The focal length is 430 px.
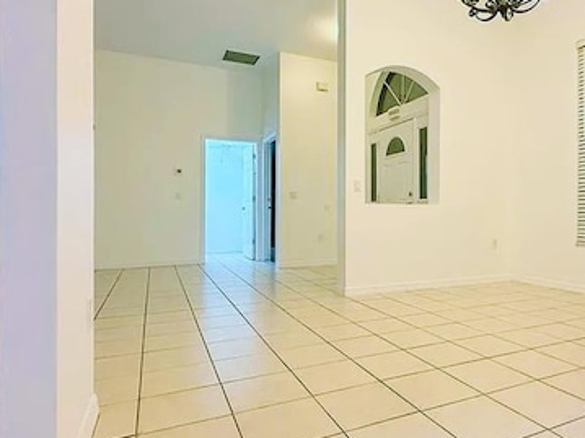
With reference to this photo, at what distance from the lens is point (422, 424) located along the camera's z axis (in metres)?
1.52

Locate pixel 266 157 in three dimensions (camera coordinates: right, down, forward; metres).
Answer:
(-0.36, -1.06, 7.53)

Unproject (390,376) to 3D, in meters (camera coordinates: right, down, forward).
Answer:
(0.48, 0.75, 1.99)

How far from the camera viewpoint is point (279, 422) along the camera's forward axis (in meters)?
1.65

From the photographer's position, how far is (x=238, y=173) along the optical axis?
34.1 ft

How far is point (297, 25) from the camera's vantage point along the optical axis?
17.8 ft

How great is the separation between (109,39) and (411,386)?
6255 mm

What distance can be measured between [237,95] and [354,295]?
15.2 feet

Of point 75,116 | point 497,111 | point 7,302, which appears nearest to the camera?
point 7,302

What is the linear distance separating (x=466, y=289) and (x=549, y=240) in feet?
3.37

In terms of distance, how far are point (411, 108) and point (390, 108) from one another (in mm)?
666

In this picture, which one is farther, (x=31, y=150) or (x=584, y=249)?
(x=584, y=249)

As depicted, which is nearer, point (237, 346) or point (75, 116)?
point (75, 116)

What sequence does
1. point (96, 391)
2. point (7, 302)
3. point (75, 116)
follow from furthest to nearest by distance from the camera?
point (96, 391), point (75, 116), point (7, 302)

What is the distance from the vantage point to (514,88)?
14.8ft

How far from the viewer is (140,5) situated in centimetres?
528

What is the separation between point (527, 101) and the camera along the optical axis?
4.35m

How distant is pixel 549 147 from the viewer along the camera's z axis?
160 inches

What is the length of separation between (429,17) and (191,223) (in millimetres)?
4646

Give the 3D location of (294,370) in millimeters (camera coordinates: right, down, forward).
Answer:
(30, 756, 2183)

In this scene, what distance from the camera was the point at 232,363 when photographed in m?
2.36

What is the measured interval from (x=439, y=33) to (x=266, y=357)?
12.3 feet

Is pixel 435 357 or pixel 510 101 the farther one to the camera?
pixel 510 101
